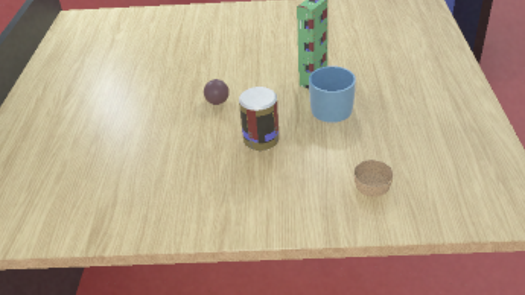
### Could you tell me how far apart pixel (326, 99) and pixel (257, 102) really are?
16 centimeters.

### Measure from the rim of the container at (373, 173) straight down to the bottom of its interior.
3 centimeters.

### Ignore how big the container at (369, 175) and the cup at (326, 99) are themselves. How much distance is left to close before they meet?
16 centimeters.

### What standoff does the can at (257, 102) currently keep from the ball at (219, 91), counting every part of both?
10 centimeters.

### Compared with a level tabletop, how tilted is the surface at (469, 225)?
0°.

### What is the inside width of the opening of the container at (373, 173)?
7 centimeters.

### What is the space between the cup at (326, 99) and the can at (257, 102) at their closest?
9 centimeters.

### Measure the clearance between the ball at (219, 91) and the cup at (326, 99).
18 centimeters.

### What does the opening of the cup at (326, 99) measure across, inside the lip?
9 centimeters.

